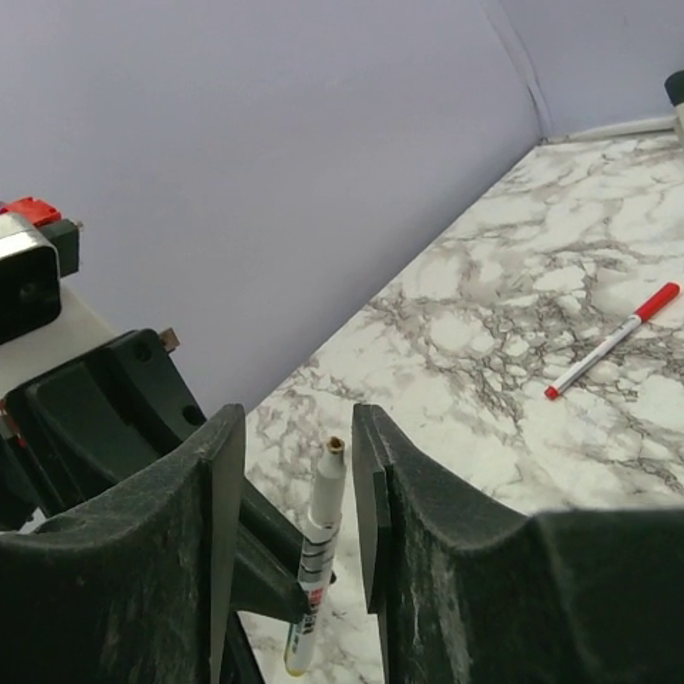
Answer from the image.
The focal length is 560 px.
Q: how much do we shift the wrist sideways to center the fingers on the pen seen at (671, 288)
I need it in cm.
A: 29.9 cm to the right
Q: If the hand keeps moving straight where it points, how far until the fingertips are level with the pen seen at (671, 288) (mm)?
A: approximately 245 mm
